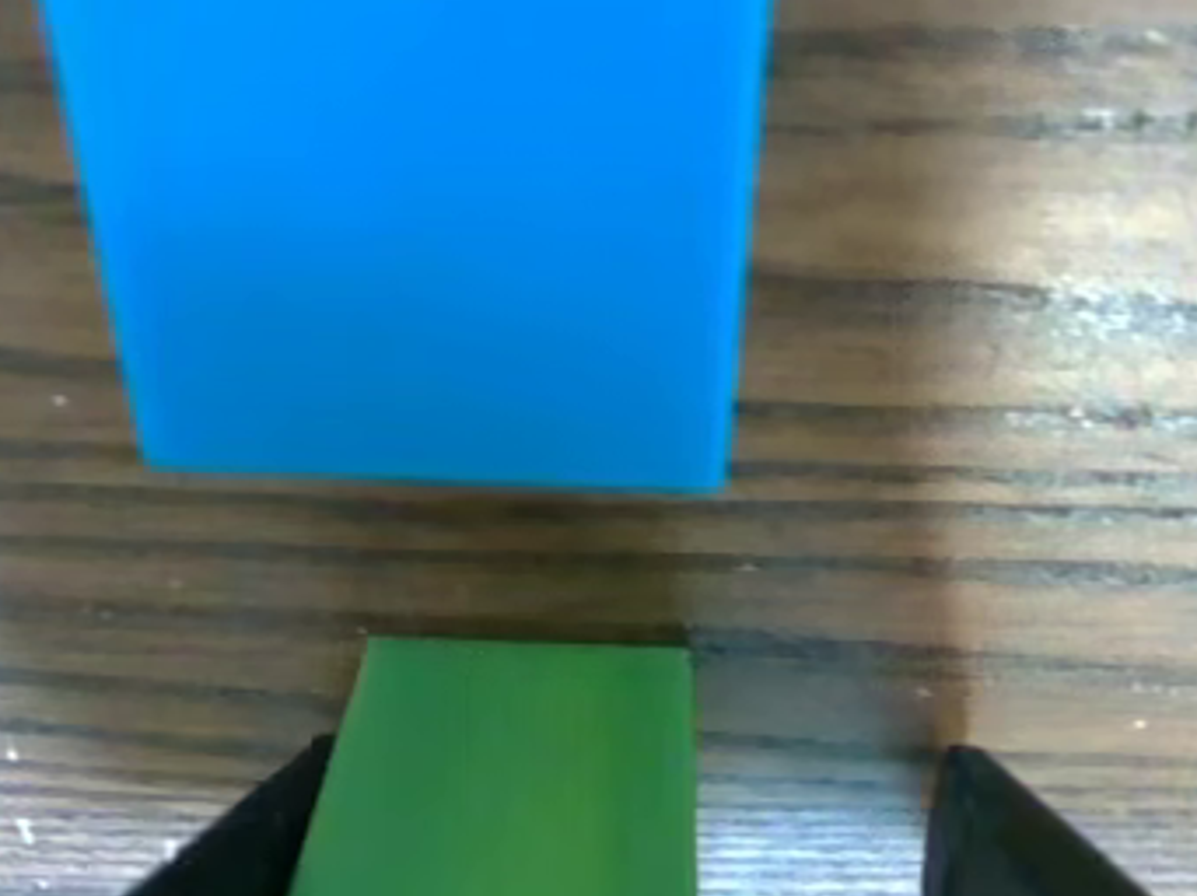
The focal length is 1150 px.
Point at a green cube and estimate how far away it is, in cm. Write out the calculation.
Location: (491, 831)
Edges: (302, 848), (698, 848)
Size in the image = 698 − 302 = 396 px
True size ≈ 2.5 cm
Depth = focal length × true size / size in the image = 1150 × 2.5 / 396 = 7.3 cm
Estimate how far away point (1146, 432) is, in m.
0.080
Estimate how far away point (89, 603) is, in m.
0.089
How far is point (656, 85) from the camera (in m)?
0.041
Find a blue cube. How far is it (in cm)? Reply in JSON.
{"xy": [390, 134], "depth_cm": 4.3}
